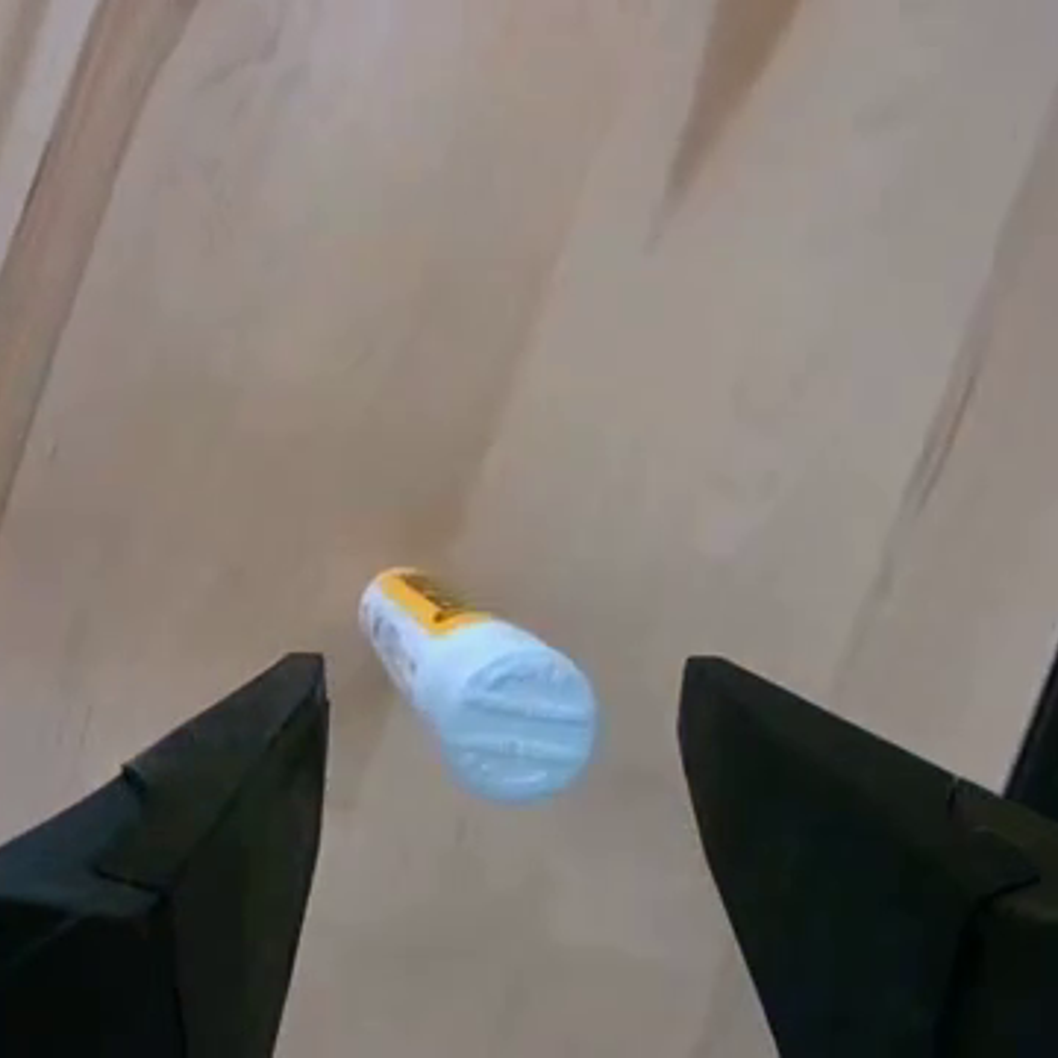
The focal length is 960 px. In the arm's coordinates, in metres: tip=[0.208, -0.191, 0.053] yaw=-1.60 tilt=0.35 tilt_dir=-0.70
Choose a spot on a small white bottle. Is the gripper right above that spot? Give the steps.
Small white bottle: pixel (480, 692)
Where the gripper would land: (523, 702)
Error right in the picture ~ -0.005 m
Error up in the picture ~ 0.001 m
Picture right, in the arm's axes = (cos(yaw), sin(yaw)) = (cos(-1.60), sin(-1.60)) = (-0.029, -1.000)
Picture up, in the arm's axes = (-sin(yaw), cos(yaw)) = (1.000, -0.029)
Move = error right * picture right + error up * picture up = -0.005 * (-0.029, -1.000) + 0.001 * (1.000, -0.029) = (0.001, 0.005) m
Target = tip + move = (0.208, -0.191) + (0.001, 0.005) = (0.209, -0.186) m
Distance to move = sqrt(0.001**2 + 0.005**2) = 0.005 m
Lined up (within 0.02 m)? 0.005 < 0.02, so yes
